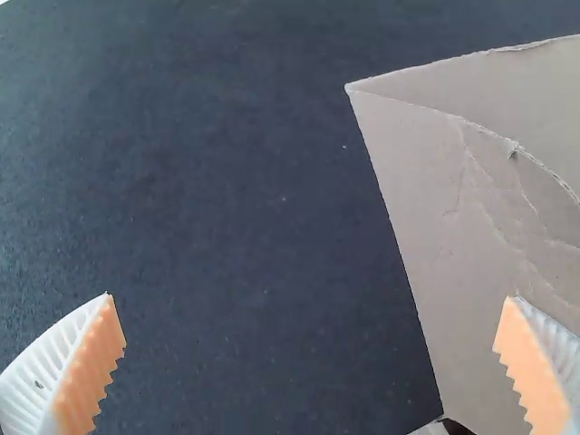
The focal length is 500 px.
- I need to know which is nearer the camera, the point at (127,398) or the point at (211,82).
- the point at (127,398)
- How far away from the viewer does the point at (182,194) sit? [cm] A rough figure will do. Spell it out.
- thirty-two centimetres
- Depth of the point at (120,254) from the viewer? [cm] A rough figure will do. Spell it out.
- thirty centimetres
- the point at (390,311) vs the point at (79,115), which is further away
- the point at (79,115)
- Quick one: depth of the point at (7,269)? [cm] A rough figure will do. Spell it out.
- twenty-nine centimetres
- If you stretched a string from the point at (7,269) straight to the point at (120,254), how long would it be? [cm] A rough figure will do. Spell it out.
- nine centimetres
